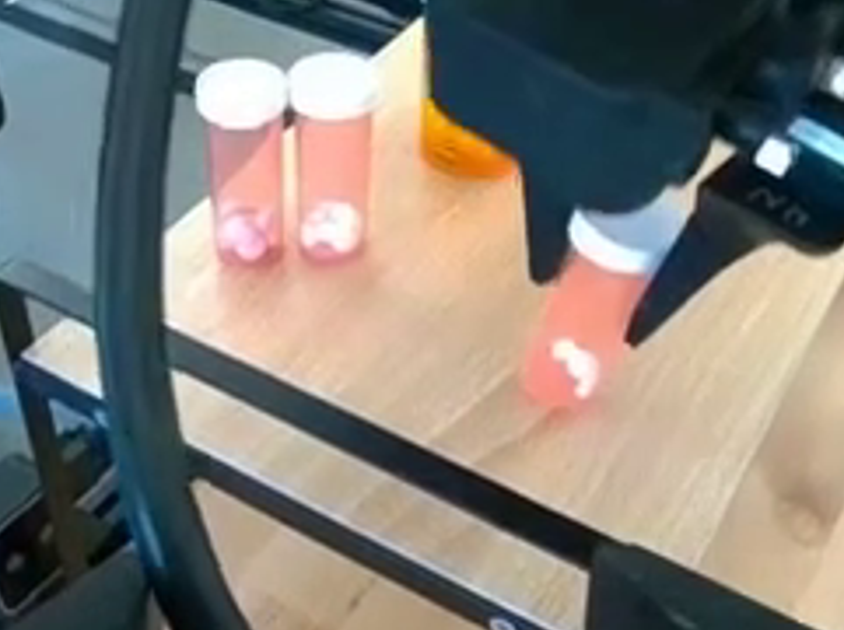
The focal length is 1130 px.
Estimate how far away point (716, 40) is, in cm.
16.6
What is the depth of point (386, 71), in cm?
44.5
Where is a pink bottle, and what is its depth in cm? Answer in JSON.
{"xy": [243, 82], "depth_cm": 32.7}
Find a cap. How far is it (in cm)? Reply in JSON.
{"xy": [337, 78], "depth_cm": 32.7}
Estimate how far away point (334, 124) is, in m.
0.33
